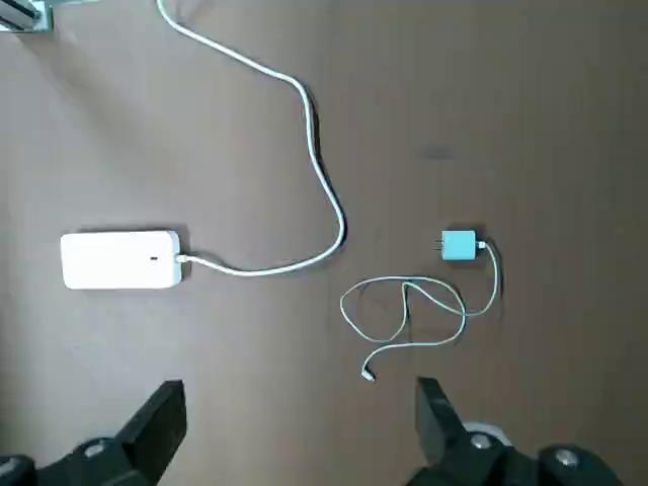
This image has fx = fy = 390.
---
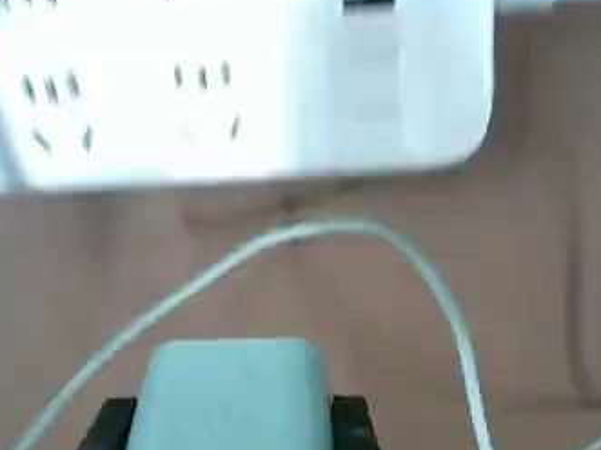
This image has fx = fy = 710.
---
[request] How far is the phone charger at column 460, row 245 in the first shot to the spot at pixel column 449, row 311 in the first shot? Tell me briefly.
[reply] Approximately 0.107 meters.
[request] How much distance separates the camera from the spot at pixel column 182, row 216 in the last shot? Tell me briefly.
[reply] Approximately 0.234 meters.
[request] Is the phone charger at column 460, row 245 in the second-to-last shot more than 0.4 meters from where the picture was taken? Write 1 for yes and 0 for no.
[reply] 1
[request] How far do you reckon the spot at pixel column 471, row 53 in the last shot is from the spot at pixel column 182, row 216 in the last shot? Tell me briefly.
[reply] The distance is about 0.110 meters.
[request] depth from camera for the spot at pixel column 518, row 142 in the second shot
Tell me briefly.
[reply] I'd estimate 0.215 meters.
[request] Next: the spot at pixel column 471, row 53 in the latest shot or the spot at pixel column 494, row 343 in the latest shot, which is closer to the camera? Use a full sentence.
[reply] It looks like the spot at pixel column 471, row 53 in the latest shot is nearer.
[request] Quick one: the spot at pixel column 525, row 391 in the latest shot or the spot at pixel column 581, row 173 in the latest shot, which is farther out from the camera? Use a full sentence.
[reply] I'd go with the spot at pixel column 525, row 391 in the latest shot.
